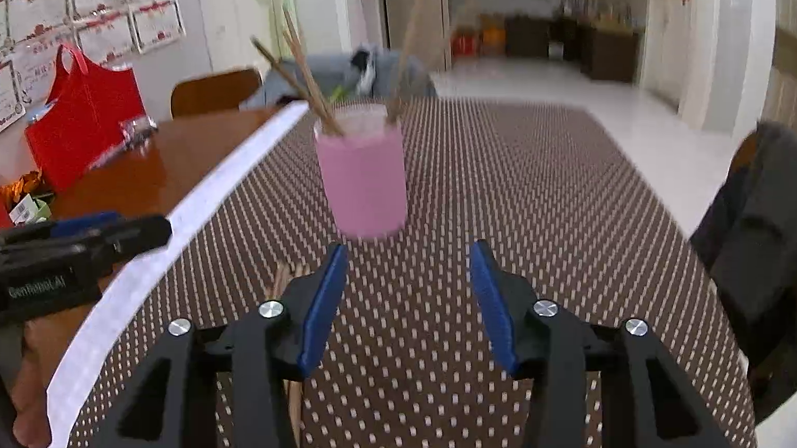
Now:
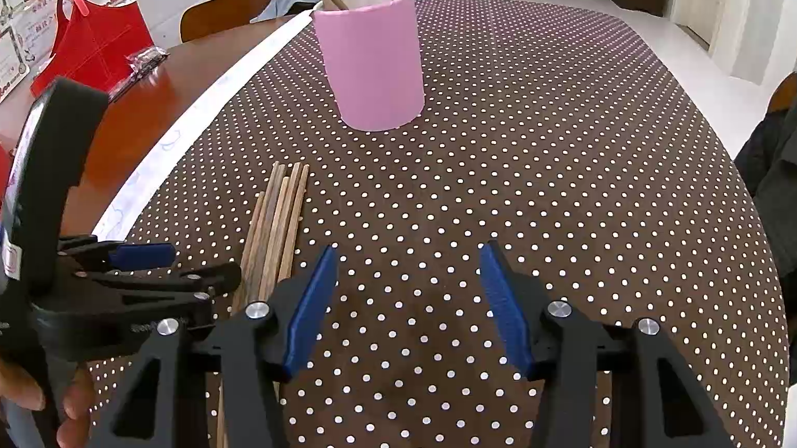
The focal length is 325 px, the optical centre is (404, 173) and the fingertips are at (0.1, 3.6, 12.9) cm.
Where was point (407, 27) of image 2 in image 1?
[395, 153]
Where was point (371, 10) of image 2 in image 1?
[367, 146]
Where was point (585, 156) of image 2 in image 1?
[554, 256]
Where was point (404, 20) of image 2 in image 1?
[393, 151]
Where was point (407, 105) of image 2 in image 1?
[393, 214]
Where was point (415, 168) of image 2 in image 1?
[401, 270]
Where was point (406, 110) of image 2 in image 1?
[391, 218]
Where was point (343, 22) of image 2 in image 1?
[343, 150]
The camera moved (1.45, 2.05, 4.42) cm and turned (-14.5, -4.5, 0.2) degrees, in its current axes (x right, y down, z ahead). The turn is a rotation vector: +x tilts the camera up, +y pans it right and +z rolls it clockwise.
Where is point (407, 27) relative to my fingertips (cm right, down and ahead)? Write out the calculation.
Match in image 1: (395, 153)
Lens distortion: too large to triangulate
Estimated depth ≈ 23.1 cm
Right of the camera ≈ 0.2 cm
Down from the camera ≈ -11.2 cm
From the fingertips = (right, down, depth) − fingertips = (0.2, -11.2, 23.1) − (0.1, 3.6, 12.9) = (0.1, -14.8, 10.2) cm
If I closed now, would that point be between the fingertips? no
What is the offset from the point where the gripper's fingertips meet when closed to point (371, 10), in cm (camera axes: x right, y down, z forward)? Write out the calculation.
Match in image 1: (367, 146)
Lens distortion: too large to triangulate
Estimated depth ≈ 20.4 cm
Right of the camera ≈ -2.3 cm
Down from the camera ≈ -11.3 cm
From the fingertips = (right, down, depth) − fingertips = (-2.3, -11.3, 20.4) − (0.1, 3.6, 12.9) = (-2.4, -14.9, 7.5) cm
If I closed now, would that point be between the fingertips? no
